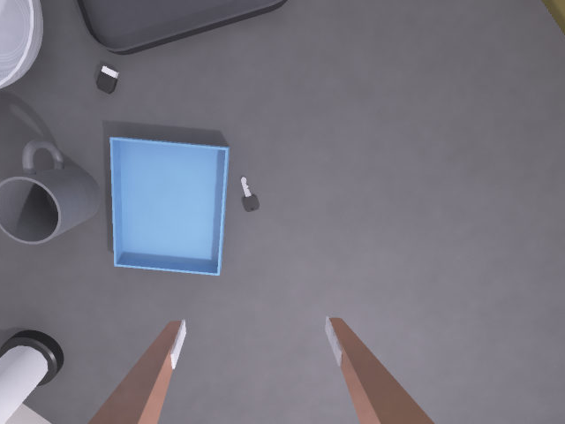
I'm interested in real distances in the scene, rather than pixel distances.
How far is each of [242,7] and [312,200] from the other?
0.243m

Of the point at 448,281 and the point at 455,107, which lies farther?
the point at 448,281

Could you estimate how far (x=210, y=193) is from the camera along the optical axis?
393mm

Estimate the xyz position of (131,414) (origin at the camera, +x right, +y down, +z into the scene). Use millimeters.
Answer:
(-42, 56, 80)

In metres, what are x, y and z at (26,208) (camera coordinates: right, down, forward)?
(-0.312, -0.004, 0.336)

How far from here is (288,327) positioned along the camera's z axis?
0.460m

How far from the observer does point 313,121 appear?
384 millimetres

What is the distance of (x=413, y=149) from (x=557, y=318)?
0.338 m

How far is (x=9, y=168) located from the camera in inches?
14.26

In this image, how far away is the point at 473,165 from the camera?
1.370 ft

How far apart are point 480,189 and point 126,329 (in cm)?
53.3

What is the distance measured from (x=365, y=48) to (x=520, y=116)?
20.8 cm

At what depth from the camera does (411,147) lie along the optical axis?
0.404 meters

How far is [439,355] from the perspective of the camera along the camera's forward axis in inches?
19.42

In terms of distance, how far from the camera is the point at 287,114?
379mm

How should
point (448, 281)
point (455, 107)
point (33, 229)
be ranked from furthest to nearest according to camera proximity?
point (448, 281)
point (455, 107)
point (33, 229)

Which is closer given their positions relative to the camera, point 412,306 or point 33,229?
point 33,229
